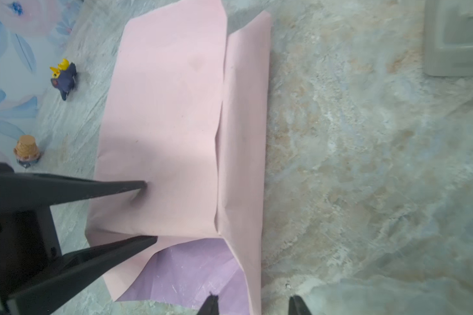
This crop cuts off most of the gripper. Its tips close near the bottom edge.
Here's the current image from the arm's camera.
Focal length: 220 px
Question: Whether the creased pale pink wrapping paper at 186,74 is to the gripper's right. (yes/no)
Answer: No.

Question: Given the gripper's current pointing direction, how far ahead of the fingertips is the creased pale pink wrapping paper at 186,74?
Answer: 135 mm.

